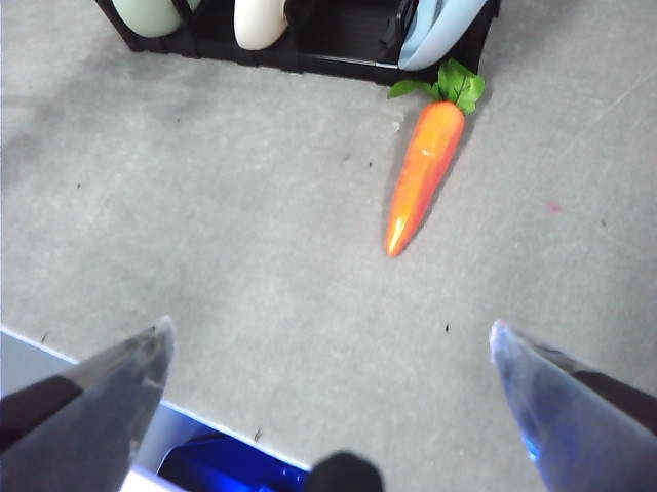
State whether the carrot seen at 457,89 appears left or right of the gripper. right
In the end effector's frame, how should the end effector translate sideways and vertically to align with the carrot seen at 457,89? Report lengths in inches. right: 4, up: 2
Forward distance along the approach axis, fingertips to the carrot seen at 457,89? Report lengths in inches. 12
